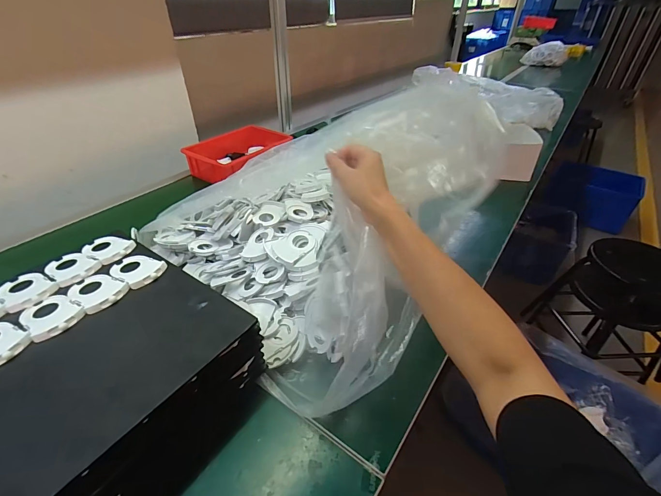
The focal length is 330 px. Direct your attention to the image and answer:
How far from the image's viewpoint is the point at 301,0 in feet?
6.860

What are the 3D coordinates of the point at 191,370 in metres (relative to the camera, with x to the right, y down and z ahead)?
(-0.158, 0.139, 0.376)

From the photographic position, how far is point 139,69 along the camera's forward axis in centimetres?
117.2

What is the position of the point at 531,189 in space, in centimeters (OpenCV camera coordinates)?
(54.3, -15.9, 89.4)

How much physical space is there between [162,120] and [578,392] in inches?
67.67

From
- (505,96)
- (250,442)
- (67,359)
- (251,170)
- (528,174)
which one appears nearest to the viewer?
(67,359)

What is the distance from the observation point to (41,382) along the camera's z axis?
0.353 metres

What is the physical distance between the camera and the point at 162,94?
3.856 ft

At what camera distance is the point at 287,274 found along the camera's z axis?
22.93 inches

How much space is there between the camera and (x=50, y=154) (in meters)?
1.022

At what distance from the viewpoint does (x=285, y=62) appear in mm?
1181

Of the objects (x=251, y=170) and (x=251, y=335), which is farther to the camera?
(x=251, y=170)

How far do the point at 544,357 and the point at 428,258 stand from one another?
3.607ft

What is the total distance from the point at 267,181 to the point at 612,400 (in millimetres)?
1211

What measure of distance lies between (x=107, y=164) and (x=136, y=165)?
0.088m

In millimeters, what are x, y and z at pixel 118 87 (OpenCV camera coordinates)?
(-702, -532, 1095)

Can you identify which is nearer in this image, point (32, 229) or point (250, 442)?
point (250, 442)

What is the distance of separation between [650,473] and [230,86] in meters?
2.126

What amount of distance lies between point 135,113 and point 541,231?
6.369ft

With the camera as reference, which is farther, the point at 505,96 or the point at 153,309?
the point at 505,96

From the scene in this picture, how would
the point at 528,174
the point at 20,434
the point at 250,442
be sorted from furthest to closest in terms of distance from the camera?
the point at 528,174
the point at 250,442
the point at 20,434

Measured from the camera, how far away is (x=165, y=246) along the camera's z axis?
0.650 meters

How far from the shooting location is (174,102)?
1.218 meters
